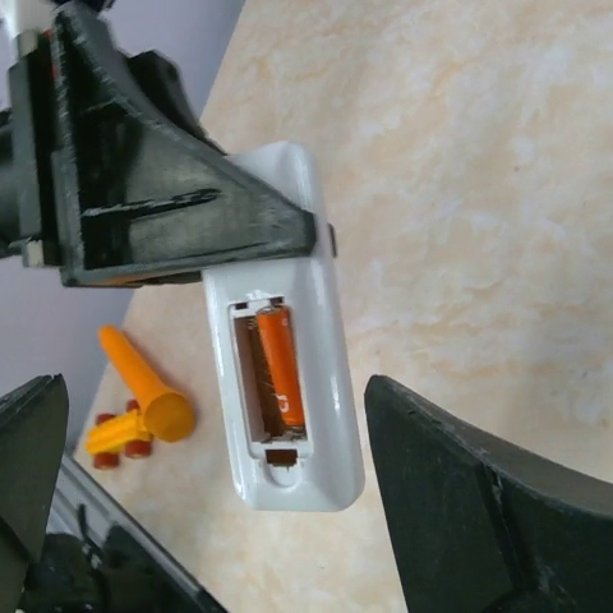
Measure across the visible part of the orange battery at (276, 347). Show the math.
Physical size ≈ 4.3 cm
Opposite edges: (270, 305), (289, 427)
Size in the image = √((289 − 270)² + (427 − 305)²) = 123 px
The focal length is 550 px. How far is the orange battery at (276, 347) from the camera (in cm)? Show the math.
Depth = focal length × physical size ÷ size in the image = 550 × 4.3 ÷ 123 = 19.2 cm
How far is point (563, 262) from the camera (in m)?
0.35
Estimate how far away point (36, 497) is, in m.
0.12
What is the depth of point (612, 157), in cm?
34.6
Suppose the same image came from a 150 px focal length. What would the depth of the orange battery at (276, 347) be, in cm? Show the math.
Depth = focal length × physical size ÷ size in the image = 150 × 4.3 ÷ 123 = 5.2 cm
